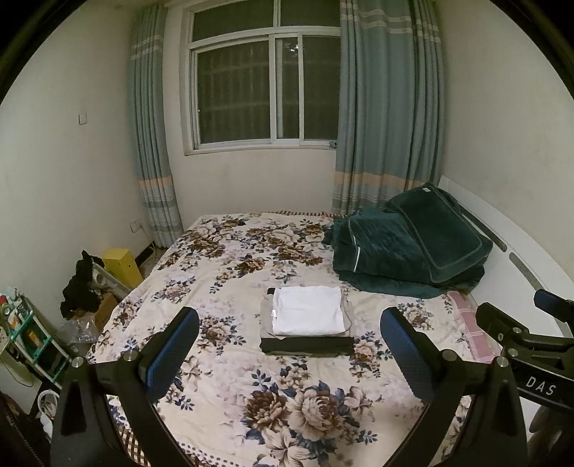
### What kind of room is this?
a bedroom

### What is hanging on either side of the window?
long grey-blue curtains

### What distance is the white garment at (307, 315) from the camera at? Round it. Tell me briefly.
0.7 m.

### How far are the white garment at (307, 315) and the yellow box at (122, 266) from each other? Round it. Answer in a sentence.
They're about 1.6 m apart.

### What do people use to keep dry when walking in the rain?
an umbrella

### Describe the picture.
A wide-angle view shows a gripper over a bed with a flowered cover, with folded cloth in the middle, a dark green bundle to the right, and a tall window behind.

